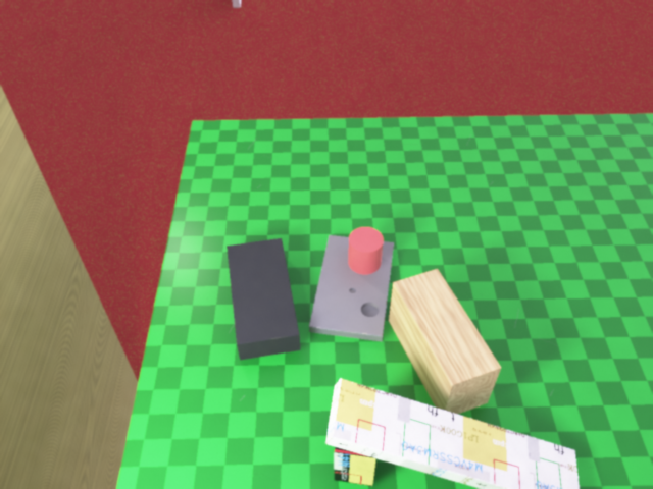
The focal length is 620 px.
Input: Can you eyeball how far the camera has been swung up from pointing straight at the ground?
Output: roughly 42°
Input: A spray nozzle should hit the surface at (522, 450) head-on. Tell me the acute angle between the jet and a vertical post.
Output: roughly 19°
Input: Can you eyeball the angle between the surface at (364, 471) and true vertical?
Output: roughly 0°
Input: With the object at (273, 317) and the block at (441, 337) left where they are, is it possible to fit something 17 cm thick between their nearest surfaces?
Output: no
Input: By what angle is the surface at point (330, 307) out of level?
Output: roughly 0°
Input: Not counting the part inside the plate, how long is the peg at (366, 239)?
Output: roughly 4 cm
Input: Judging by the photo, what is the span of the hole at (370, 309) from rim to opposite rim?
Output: roughly 2 cm
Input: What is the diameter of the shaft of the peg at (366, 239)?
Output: roughly 4 cm
